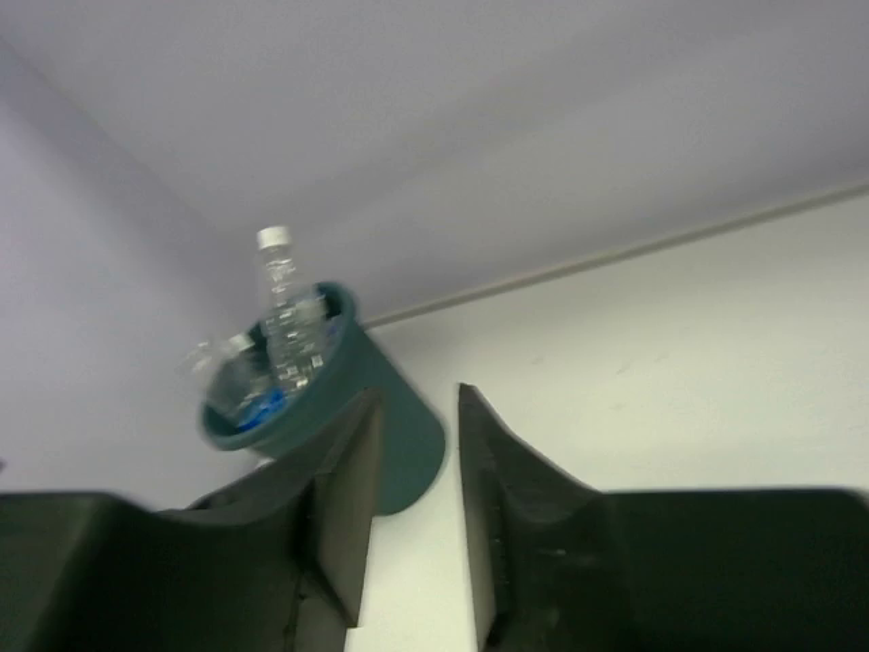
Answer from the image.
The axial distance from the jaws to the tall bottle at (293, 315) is 11.3 inches.
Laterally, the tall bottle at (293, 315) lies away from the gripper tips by 5.6 inches to the left.
